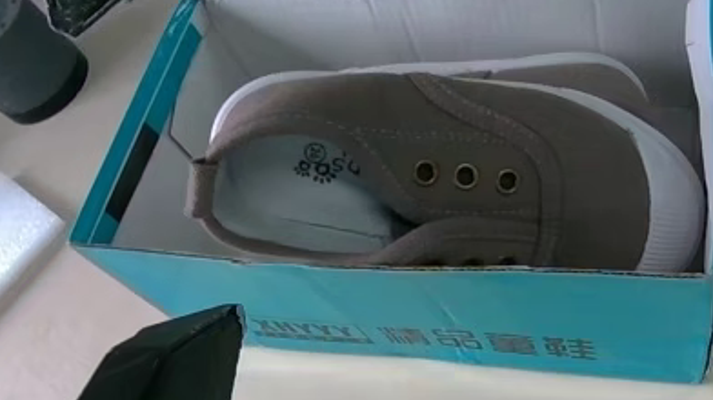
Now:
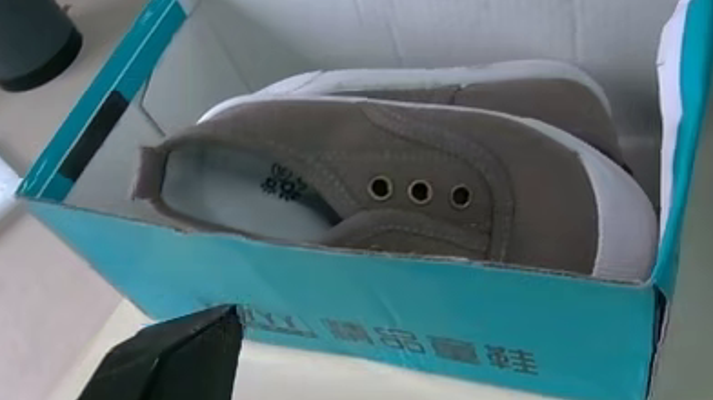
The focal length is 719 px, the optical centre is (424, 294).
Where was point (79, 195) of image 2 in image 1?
[127, 235]
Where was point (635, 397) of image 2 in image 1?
[694, 372]
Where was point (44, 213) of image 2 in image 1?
[97, 257]
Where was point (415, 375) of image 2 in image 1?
[473, 369]
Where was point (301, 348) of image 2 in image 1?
[357, 354]
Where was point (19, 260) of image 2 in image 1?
[64, 294]
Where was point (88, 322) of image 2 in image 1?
hidden
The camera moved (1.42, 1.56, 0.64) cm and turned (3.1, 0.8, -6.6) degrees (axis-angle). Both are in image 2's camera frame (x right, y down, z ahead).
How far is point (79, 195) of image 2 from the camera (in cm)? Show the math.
In image 1: (127, 235)
Lens distortion: small
Without the rotation = (127, 235) rotated by (-3.1, -0.8, 6.6) degrees = (123, 239)
Shift in x = 123 - 79 = 44 px
Pixels from centre = 123 - 424 = -301 px
Depth = (focal length · move right - pixels from centre · move ahead) / shift = (719 · 1.42 - (-301) · 0.64) / 44 = (1020.98 - (-192.64)) / 44 = 1213.62 / 44 = 27.6 cm
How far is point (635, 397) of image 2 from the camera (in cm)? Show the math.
In image 1: (694, 372)
Lens distortion: small
Without the rotation = (694, 372) rotated by (-3.1, -0.8, 6.6) degrees = (672, 441)
Shift in y = 441 - 397 = 44 px
Pixels from centre = 441 - 294 = 147 px
Depth = (focal length · move down - pixels from centre · move ahead) / shift = (719 · 1.56 - 147 · 0.64) / 44 = (1121.64 - 94.08) / 44 = 1027.56 / 44 = 23.4 cm
